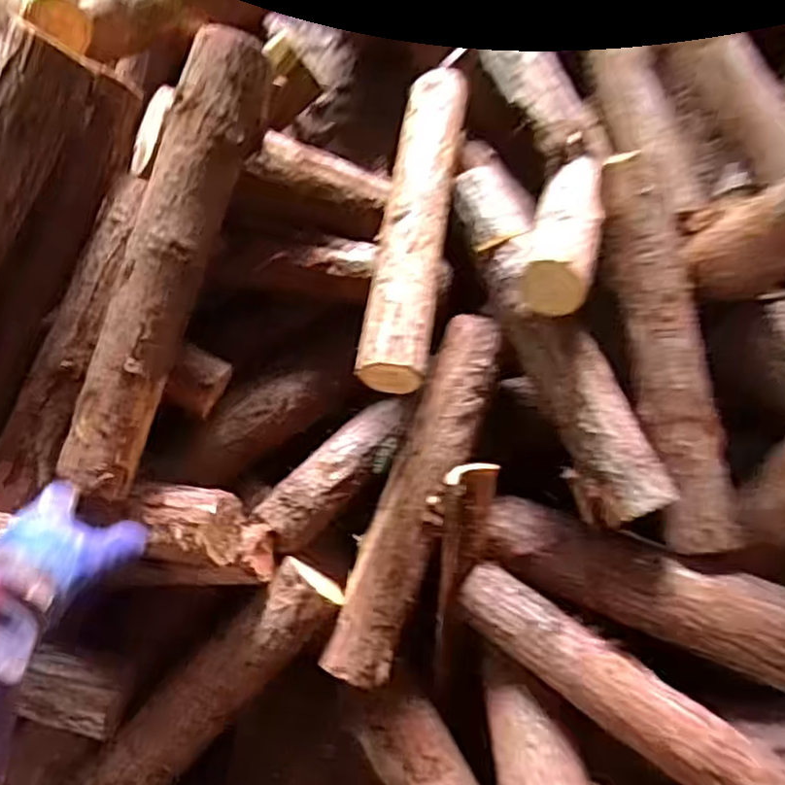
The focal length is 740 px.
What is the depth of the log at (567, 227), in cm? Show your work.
Endpoints: (580, 156), (548, 317)
Real size: about 21.2 cm
Size in the image = sqrt((580 - 548)^2 + (317 - 156)^2) = 164 px
Depth = focal length * real size / size in the image = 740 * 21.2 / 164 = 95.7 cm
